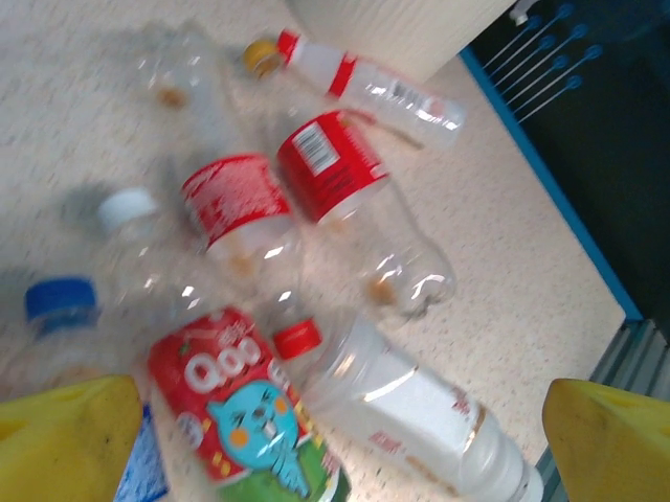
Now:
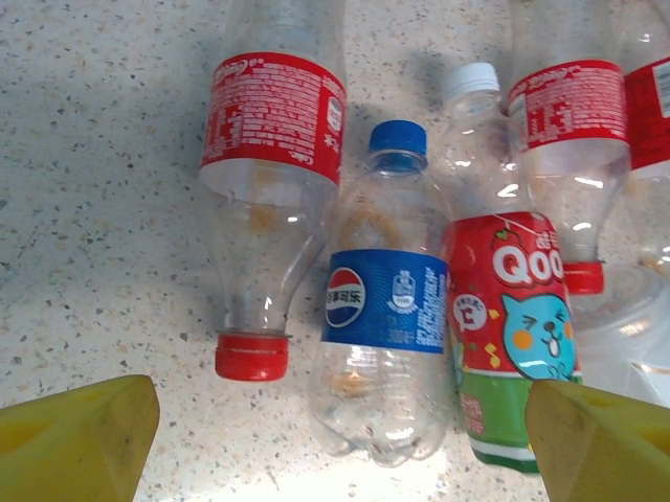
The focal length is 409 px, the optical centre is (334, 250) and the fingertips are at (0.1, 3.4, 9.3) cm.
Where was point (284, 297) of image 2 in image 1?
out of view
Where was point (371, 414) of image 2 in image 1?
out of view
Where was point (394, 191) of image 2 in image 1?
[55, 356]
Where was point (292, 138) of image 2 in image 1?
out of view
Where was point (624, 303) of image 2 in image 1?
[334, 345]
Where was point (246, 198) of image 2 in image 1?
out of view
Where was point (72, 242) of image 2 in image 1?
out of view
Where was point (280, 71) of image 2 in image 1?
out of view
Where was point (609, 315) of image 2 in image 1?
[326, 362]
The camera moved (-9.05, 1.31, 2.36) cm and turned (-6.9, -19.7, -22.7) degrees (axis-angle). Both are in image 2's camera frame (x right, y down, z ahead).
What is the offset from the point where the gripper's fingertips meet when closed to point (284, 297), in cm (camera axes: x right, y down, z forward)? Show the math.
In image 1: out of view, so can't triangulate
Depth: about 17.3 cm
Right of the camera = (x - centre x) * depth / focal length = (284 - 334) * 17.3 / 409 = -2.1 cm
Down from the camera = (y - centre y) * depth / focal length = (297 - 250) * 17.3 / 409 = 2.0 cm
Offset = (right, down, depth) - fingertips = (-2.1, 2.0, 17.3) - (0.1, 3.4, 9.3) = (-2.2, -1.4, 8.0) cm
Would closing now pinch that exact spot? no
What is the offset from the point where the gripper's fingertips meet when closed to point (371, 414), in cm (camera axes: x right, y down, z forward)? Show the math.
In image 1: out of view, so can't triangulate
Depth: about 16.3 cm
Right of the camera = (x - centre x) * depth / focal length = (371 - 334) * 16.3 / 409 = 1.5 cm
Down from the camera = (y - centre y) * depth / focal length = (414 - 250) * 16.3 / 409 = 6.5 cm
Offset = (right, down, depth) - fingertips = (1.5, 6.5, 16.3) - (0.1, 3.4, 9.3) = (1.4, 3.1, 7.0) cm
Would closing now pinch that exact spot? no
